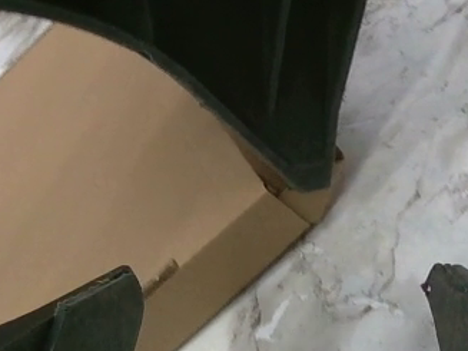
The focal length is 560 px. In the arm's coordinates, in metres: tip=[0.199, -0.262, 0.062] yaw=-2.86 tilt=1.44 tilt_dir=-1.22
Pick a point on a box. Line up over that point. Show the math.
Box: at (96, 168)
Going straight down, the gripper lands at: (358, 336)
Error right in the picture ~ -0.096 m
Error up in the picture ~ 0.074 m
Picture right, in the arm's axes = (cos(yaw), sin(yaw)) = (cos(-2.86), sin(-2.86)) = (-0.961, -0.278)
Picture up, in the arm's axes = (-sin(yaw), cos(yaw)) = (0.278, -0.961)
Move = error right * picture right + error up * picture up = -0.096 * (-0.961, -0.278) + 0.074 * (0.278, -0.961) = (0.113, -0.044) m
Target = tip + move = (0.199, -0.262) + (0.113, -0.044) = (0.312, -0.306) m
Length of the move = sqrt(0.113**2 + (-0.044)**2) = 0.121 m
Lined up to begin with (within 0.02 m)? 0.121 >= 0.02, so no
